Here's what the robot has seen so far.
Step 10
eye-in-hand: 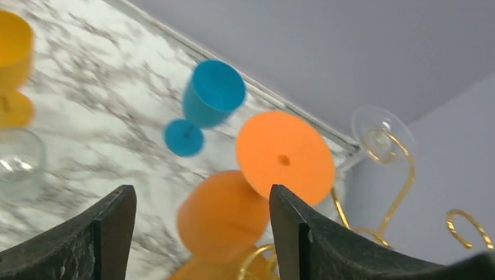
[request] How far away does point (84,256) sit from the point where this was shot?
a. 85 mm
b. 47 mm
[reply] a. 85 mm
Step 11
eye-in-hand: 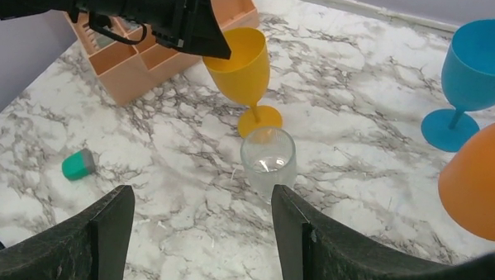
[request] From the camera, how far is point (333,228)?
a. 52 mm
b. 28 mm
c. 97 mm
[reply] c. 97 mm
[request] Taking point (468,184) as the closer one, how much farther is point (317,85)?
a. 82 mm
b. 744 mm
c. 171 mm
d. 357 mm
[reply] d. 357 mm
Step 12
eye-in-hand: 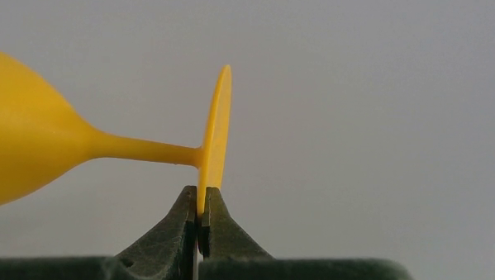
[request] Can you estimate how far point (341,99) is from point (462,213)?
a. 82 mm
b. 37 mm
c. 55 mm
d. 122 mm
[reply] d. 122 mm
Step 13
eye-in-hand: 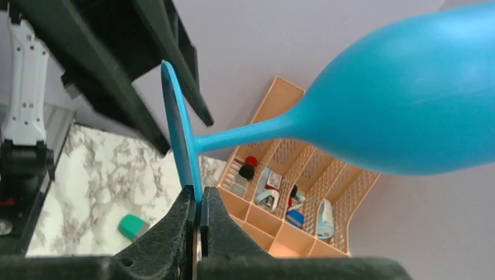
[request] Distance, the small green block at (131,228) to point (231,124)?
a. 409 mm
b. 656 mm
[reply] a. 409 mm
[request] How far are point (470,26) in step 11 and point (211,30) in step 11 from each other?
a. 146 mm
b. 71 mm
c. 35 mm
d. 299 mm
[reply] d. 299 mm
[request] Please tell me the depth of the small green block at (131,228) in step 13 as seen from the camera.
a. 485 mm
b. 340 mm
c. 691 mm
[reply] c. 691 mm
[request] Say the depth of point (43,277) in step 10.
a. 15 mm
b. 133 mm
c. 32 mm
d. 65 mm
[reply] d. 65 mm
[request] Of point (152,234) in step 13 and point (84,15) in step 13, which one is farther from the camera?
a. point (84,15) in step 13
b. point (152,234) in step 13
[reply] a. point (84,15) in step 13
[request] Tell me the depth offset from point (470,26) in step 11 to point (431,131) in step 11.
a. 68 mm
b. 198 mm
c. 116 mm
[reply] c. 116 mm
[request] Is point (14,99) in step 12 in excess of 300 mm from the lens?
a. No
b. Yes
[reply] a. No
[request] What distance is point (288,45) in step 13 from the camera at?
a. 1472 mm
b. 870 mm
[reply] b. 870 mm
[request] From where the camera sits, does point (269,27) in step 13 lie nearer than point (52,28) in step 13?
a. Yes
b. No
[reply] b. No
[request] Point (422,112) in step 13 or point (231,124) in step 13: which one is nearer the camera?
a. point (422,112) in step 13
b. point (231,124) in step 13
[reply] a. point (422,112) in step 13
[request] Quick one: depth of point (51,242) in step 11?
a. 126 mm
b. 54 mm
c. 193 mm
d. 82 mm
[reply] d. 82 mm
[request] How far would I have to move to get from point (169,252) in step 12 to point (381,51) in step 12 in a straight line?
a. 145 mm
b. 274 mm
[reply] b. 274 mm
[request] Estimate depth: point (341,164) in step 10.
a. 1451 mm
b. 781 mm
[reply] b. 781 mm
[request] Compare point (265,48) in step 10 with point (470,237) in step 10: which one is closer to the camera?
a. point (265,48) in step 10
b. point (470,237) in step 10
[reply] b. point (470,237) in step 10
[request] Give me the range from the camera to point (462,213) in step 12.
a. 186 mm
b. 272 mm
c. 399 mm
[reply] b. 272 mm
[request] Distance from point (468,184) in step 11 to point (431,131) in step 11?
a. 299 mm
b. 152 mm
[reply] a. 299 mm
